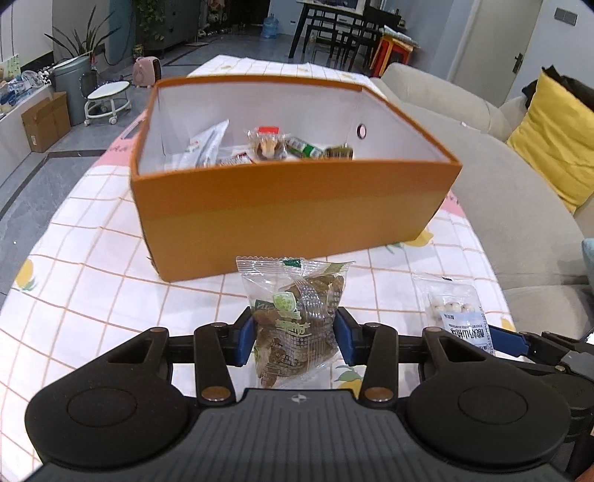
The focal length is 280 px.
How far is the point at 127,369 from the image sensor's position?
0.200 feet

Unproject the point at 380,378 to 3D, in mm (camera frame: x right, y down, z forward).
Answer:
(22, 35, 67)

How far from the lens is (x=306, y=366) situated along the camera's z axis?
136 millimetres

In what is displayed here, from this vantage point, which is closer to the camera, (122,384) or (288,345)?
(122,384)

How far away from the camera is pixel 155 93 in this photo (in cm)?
24.3

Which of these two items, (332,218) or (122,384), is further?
(332,218)

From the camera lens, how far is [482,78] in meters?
1.83

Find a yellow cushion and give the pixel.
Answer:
(556,141)

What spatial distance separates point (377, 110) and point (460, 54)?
2.43m

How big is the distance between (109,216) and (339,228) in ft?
0.82

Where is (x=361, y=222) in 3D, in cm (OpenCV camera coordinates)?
(5.7, -2.3, 25.1)

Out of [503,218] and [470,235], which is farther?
[503,218]

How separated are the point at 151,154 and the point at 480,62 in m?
2.87

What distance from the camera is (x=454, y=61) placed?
175.3 cm

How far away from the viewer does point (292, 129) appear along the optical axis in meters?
0.38

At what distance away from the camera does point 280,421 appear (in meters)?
0.05

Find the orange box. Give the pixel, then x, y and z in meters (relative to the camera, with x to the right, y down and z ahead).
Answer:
[289, 207], at (-0.007, -0.030, 0.204)

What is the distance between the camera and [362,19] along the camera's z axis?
7.248 feet

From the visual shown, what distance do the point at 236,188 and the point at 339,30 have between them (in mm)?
3991
